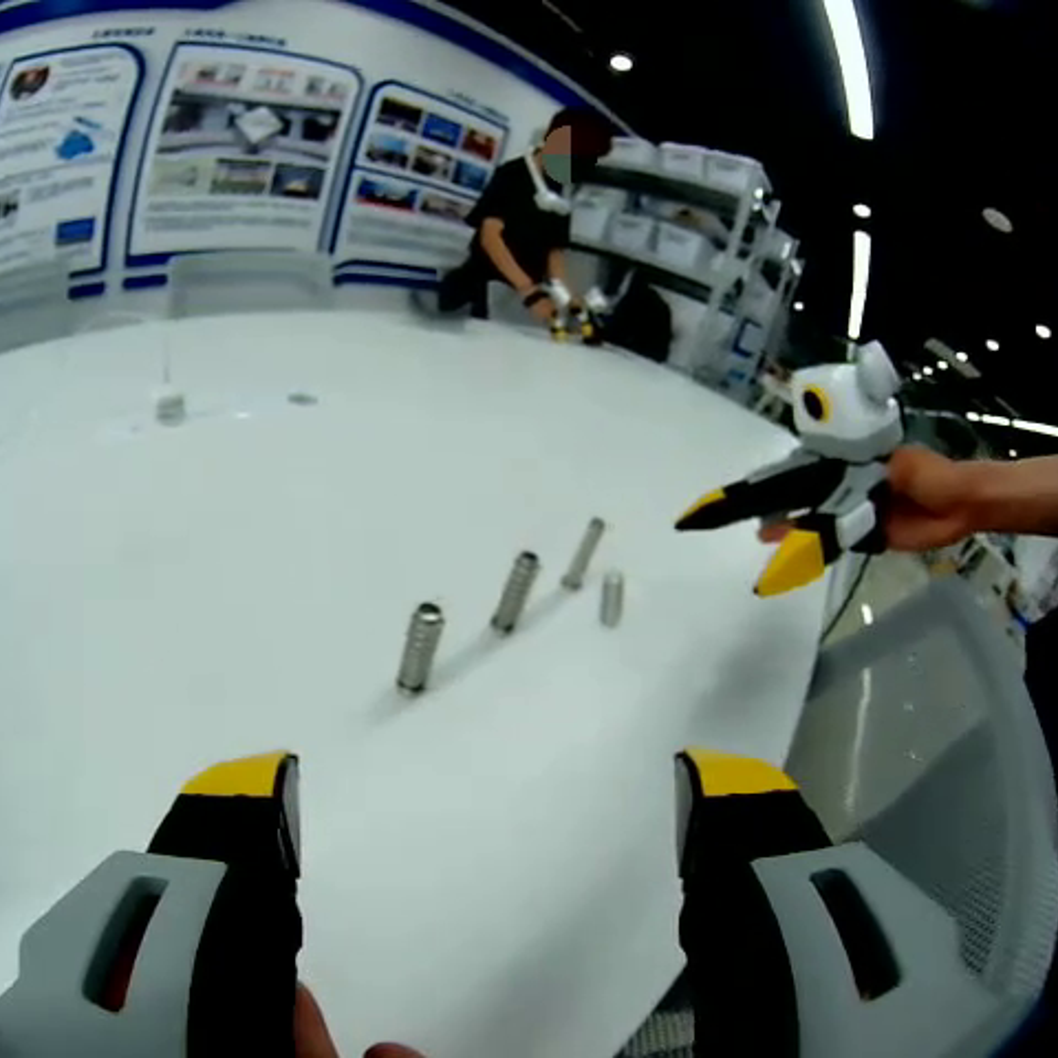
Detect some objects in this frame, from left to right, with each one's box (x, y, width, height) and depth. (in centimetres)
1. gray mesh chair: [170, 249, 165, 68], 81.4 cm
2. wall poster: [335, 82, 172, 185], 185.6 cm
3. small metal object: [397, 602, 48, 95], 20.7 cm
4. small metal object: [492, 551, 48, 84], 26.5 cm
5. small metal object: [562, 518, 44, 73], 34.2 cm
6. white storage bin: [571, 196, 46, 46], 228.0 cm
7. metal shelving rack: [571, 145, 231, 236], 227.7 cm
8. small metal object: [600, 571, 24, 57], 32.9 cm
9. white storage bin: [604, 137, 53, 33], 193.4 cm
10. white storage bin: [608, 212, 49, 46], 219.5 cm
11. white storage bin: [655, 223, 53, 53], 202.9 cm

